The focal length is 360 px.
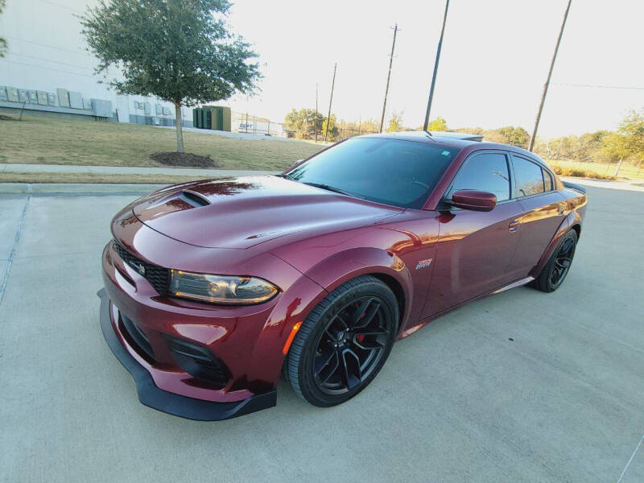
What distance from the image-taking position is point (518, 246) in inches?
127

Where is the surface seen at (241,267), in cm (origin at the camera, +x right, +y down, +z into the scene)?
(-37, 12, 165)

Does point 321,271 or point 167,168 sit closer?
point 321,271

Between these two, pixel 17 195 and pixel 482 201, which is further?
pixel 17 195

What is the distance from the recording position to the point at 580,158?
1921 inches

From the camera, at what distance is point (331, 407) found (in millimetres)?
2137

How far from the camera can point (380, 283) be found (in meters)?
2.07

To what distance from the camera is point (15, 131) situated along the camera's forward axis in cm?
1497

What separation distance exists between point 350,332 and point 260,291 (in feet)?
2.26

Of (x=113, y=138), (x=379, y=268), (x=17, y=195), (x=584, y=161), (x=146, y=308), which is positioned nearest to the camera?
(x=146, y=308)

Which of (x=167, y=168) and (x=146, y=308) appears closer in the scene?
(x=146, y=308)

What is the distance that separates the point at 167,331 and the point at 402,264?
134 cm

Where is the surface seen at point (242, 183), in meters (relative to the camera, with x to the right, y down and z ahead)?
(-0.63, -0.45, 2.85)

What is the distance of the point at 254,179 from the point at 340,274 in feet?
5.15

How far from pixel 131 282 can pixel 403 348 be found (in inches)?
77.6

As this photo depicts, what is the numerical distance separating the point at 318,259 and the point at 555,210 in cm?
304

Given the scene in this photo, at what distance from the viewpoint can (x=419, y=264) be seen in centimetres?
232

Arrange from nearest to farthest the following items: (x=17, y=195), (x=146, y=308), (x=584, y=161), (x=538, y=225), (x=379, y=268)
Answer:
(x=146, y=308)
(x=379, y=268)
(x=538, y=225)
(x=17, y=195)
(x=584, y=161)

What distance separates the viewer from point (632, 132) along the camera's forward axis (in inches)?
1108

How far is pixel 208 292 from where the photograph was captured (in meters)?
1.66

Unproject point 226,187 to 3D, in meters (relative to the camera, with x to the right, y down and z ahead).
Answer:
(-0.71, -0.40, 2.71)

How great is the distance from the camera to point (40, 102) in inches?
1232

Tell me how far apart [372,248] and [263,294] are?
696 mm
